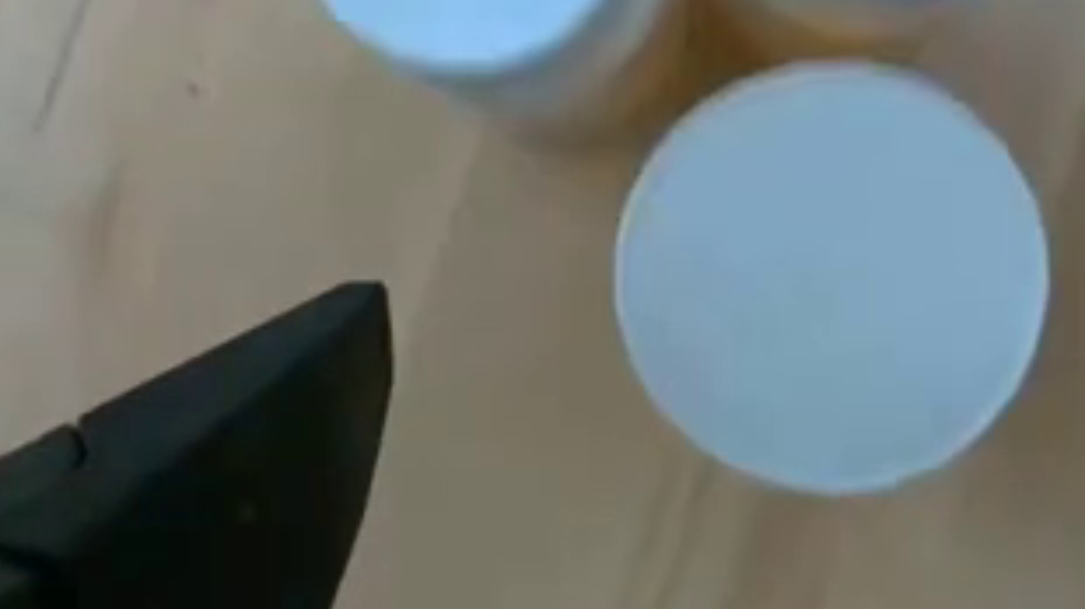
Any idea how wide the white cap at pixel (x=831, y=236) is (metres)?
Around 0.044 m, I'd say.
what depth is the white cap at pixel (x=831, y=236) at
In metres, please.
The white cap at pixel (x=831, y=236) sits about 0.117 m away.
